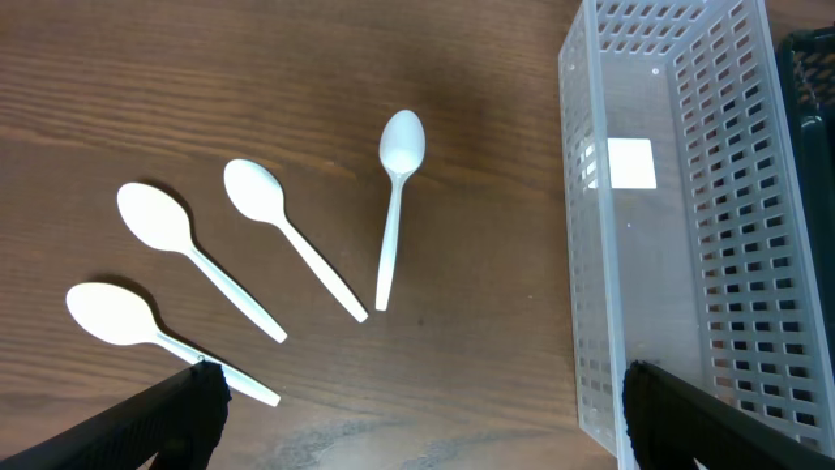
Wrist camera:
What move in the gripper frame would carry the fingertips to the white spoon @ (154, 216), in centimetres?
20.5 left, 5.7 down, 22.7 forward
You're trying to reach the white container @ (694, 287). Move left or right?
right
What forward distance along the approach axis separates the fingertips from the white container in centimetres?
21.8
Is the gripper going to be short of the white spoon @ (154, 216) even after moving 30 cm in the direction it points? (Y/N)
N
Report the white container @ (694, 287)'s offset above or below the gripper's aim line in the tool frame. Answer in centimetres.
11.6 down
